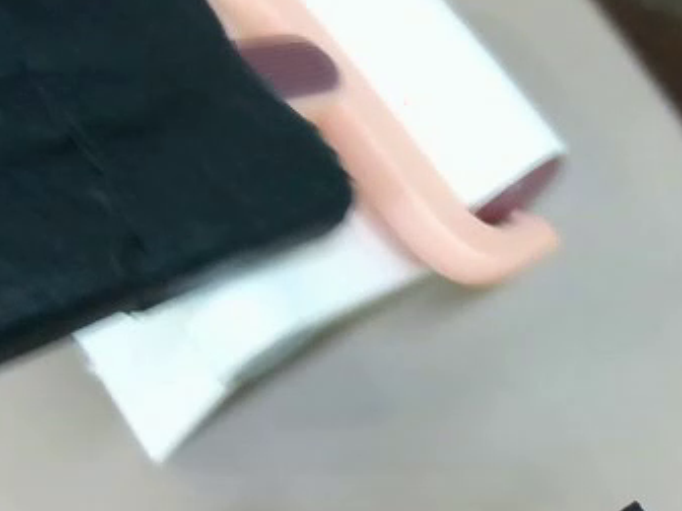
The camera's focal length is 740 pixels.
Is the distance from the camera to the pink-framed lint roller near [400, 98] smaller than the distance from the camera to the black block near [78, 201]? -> Nope
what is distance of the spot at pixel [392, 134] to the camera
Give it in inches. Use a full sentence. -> The spot at pixel [392, 134] lies at roughly 7 in from the camera.
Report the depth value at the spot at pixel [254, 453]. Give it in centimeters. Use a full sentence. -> The range from the camera to the spot at pixel [254, 453] is 23 cm.
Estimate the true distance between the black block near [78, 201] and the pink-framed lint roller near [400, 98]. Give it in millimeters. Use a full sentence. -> Going straight from the black block near [78, 201] to the pink-framed lint roller near [400, 98] covers 100 mm.
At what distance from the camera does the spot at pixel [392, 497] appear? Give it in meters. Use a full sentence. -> From the viewpoint of this photo, the spot at pixel [392, 497] is 0.23 m away.
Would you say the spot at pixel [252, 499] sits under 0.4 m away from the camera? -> Yep
